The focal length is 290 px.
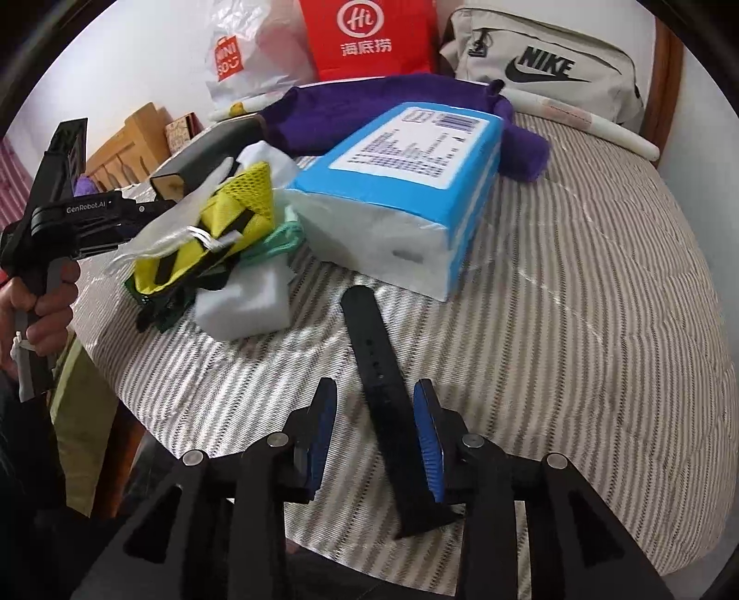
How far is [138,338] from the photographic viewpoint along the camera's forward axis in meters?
0.170

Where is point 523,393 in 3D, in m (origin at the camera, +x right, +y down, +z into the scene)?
(0.073, 0.039, 0.123)

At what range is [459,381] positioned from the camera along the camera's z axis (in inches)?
5.19

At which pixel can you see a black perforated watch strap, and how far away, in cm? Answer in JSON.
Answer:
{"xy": [383, 383], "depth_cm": 13.5}

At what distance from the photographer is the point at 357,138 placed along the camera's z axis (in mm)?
153

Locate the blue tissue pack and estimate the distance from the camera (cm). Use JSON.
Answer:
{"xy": [407, 184], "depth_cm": 11.8}

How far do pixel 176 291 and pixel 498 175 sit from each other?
260 millimetres

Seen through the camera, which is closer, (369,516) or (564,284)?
(369,516)

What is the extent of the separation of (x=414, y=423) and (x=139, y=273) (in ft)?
0.579

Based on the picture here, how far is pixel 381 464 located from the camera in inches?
4.59

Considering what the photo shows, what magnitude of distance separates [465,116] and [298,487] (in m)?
0.235

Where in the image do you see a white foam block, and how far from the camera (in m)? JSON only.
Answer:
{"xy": [244, 300], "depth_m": 0.134}

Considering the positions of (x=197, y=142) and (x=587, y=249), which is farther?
(x=197, y=142)

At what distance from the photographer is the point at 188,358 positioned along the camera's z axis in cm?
15.6

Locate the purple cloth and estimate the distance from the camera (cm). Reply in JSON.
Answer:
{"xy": [360, 106], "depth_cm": 34.0}

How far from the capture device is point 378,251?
140mm

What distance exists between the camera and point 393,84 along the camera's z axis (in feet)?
1.076

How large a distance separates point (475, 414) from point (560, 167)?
0.899ft

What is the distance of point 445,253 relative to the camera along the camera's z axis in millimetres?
119

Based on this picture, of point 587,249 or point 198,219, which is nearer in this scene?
point 198,219

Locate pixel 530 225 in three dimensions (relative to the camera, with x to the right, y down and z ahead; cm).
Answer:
(11.5, -6.6, 18.2)
